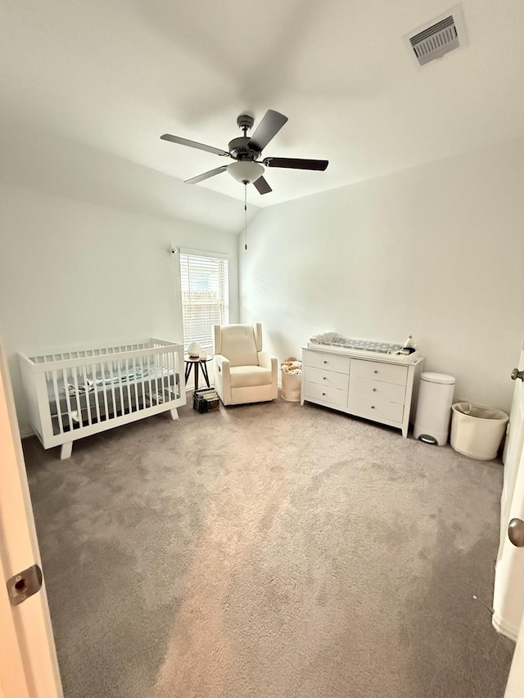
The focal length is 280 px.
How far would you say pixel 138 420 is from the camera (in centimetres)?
309

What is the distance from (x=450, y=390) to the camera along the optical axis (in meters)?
2.61

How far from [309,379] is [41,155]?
3.38 meters

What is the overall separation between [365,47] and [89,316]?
3269 mm

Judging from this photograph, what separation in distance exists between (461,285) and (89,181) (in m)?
3.79

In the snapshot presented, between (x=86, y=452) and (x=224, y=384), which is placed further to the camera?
(x=224, y=384)

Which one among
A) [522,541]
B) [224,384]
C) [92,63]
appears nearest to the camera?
[522,541]

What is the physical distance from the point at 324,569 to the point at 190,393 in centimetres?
294

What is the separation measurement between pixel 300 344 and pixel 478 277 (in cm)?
217

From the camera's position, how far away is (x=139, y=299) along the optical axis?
11.9 feet

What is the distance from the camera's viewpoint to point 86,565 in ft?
4.86

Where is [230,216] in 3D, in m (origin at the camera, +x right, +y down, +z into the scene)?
(-0.47, -1.96, 4.20)

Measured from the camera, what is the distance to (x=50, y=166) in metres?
2.56

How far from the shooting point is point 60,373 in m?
3.12

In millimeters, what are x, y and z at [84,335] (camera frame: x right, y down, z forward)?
(-1993, -147, 3203)

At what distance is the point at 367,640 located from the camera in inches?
45.9

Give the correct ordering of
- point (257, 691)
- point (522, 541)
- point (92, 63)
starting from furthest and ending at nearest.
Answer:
point (92, 63) → point (257, 691) → point (522, 541)

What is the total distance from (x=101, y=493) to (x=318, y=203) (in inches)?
151

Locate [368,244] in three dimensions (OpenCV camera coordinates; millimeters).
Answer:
(1232, -1218, 3311)

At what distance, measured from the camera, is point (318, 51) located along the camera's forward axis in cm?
158

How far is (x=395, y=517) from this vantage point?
1809 mm

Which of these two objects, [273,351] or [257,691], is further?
[273,351]

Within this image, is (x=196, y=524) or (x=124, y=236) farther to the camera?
(x=124, y=236)
